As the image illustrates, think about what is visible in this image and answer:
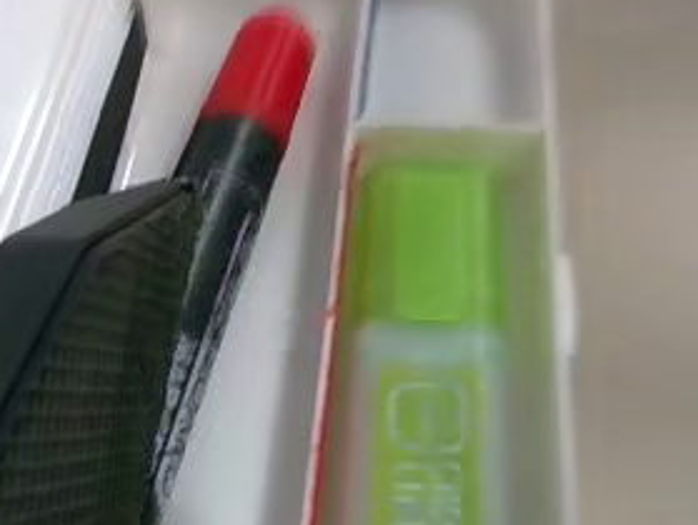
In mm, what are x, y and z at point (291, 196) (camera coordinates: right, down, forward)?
(-11, -13, 190)

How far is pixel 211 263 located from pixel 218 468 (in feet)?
0.108

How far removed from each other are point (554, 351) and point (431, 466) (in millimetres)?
28

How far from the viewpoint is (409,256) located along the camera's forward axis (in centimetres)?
16.4

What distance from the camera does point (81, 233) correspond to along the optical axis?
3.21 inches

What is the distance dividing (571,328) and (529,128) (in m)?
0.037

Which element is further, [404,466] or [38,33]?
[38,33]

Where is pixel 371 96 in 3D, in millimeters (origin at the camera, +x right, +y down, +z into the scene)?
(5, -35, 203)

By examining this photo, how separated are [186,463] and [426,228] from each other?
54mm

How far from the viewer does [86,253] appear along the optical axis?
79 mm

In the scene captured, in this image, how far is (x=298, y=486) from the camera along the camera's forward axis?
0.535 ft

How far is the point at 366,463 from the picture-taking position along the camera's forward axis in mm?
150

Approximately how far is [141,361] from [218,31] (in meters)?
0.135

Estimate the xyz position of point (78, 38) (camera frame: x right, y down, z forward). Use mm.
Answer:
(-52, -44, 194)

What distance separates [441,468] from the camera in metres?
0.148

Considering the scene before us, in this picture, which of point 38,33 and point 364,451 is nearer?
point 364,451

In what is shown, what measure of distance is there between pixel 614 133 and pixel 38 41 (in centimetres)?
11.3

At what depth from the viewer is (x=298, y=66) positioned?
0.194 metres

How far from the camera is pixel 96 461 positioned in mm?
78

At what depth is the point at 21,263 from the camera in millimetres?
77
